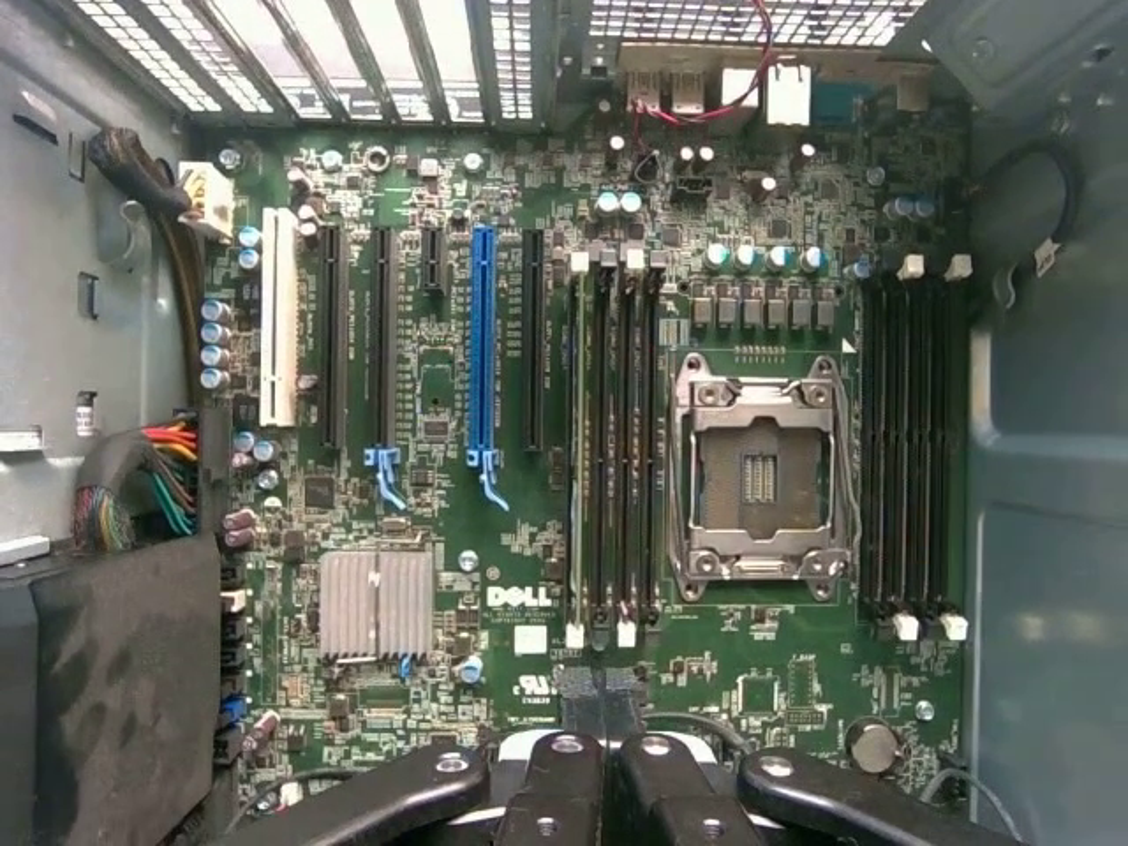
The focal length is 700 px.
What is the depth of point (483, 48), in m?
0.23
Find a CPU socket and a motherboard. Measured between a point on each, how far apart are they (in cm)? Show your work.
CPU socket: at (753, 462), depth ≈ 29.5 cm
Motherboard: at (589, 397), depth ≈ 29.3 cm
Offset across the image ≈ 7.5 cm
Depth offset = 29.5 - 29.3 = 0.2 cm
Distance = √(offset across the image² + depth offset²) = √(7.5² + 0.2²) = 7.5 cm
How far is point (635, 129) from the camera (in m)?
0.29
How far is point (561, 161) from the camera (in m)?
0.29
